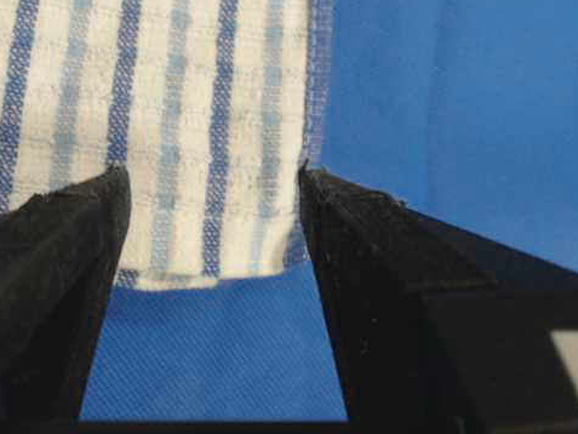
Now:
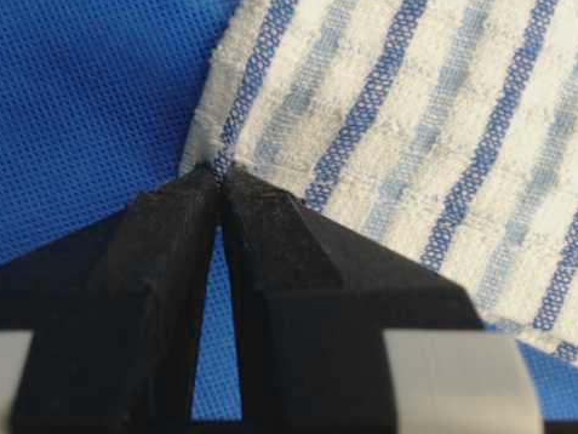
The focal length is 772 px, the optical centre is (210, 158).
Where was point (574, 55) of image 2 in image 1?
[65, 38]
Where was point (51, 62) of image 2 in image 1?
out of view
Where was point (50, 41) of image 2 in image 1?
out of view
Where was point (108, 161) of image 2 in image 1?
out of view
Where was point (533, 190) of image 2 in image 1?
[57, 152]
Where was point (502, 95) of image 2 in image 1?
[7, 81]
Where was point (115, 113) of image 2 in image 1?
out of view
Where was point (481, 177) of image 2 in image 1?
[8, 151]
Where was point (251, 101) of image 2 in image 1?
out of view
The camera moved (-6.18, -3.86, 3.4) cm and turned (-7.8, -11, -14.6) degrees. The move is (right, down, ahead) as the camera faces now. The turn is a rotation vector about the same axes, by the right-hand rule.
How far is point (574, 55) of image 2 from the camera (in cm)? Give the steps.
Match in image 1: (65, 38)
Lens distortion: small
Without the rotation = (65, 38) rotated by (7.8, 11, 14.6) degrees = (260, -84)
Parallax in x = 260 − 574 = -314 px
Pixels from centre = 260 − 210 = 50 px
Depth = (focal length × move right − pixels from centre × move ahead) / parallax = (772 × (-6.18) − 50 × 3.4) / (-314) = (-4770.96 − 170) / (-314) = -4940.96 / (-314) = 15.7 cm
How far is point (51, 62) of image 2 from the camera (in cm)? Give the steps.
Match in image 1: out of view, so can't triangulate
Estimated depth ≈ 14.8 cm
